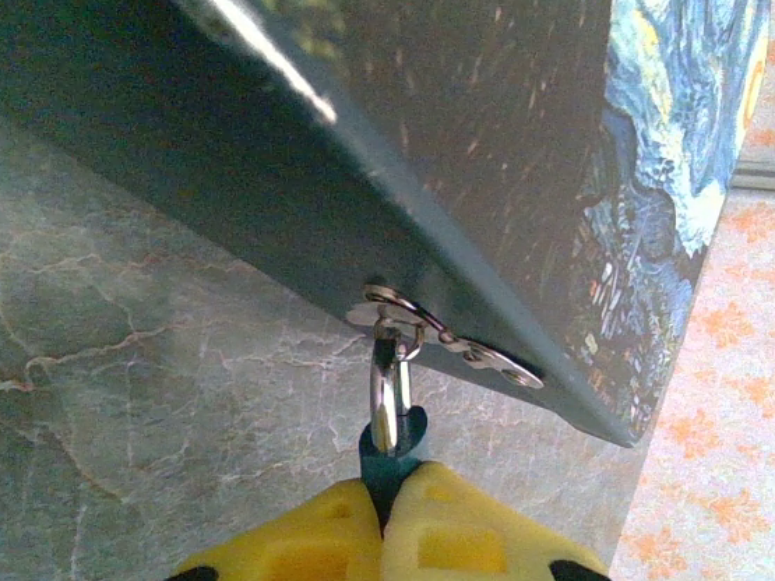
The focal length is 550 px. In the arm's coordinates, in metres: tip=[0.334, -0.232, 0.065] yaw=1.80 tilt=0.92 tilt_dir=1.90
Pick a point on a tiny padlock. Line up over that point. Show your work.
Tiny padlock: pixel (394, 453)
Where the gripper would land: (200, 402)
Offset right in the picture ≈ 0.000 m
Offset up in the picture ≈ 0.011 m (as if seen from straight overhead; perspective puts the point's pixel below the landing spot)
Picture right, in the arm's axes = (cos(yaw), sin(yaw)) = (cos(1.80), sin(1.80)) = (-0.227, 0.974)
Picture up, in the arm's axes = (-sin(yaw), cos(yaw)) = (-0.974, -0.227)
Move = offset right × picture right + offset up × picture up = 0.000 × (-0.227, 0.974) + 0.011 × (-0.974, -0.227) = (-0.011, -0.002) m
Target = tip + move = (0.334, -0.232) + (-0.011, -0.002) = (0.323, -0.234) m
Length of the move = √((-0.011)² + (-0.002)²) = 0.011 m
Lined up before the move (within 0.02 m)? 0.011 < 0.02, so yes
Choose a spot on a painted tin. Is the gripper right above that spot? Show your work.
Painted tin: pixel (524, 116)
Where the gripper would land: (200, 402)
Offset right in the picture ≈ 0.001 m
Offset up in the picture ≈ 0.062 m
Picture right, in the arm's axes = (cos(yaw), sin(yaw)) = (cos(1.80), sin(1.80)) = (-0.227, 0.974)
Picture up, in the arm's axes = (-sin(yaw), cos(yaw)) = (-0.974, -0.227)
Move = offset right × picture right + offset up × picture up = 0.001 × (-0.227, 0.974) + 0.062 × (-0.974, -0.227) = (-0.061, -0.013) m
Target = tip + move = (0.334, -0.232) + (-0.061, -0.013) = (0.273, -0.245) m
Length of the move = √((-0.061)² + (-0.013)²) = 0.062 m
Lined up (within 0.02 m)? 0.062 ≥ 0.02, so no
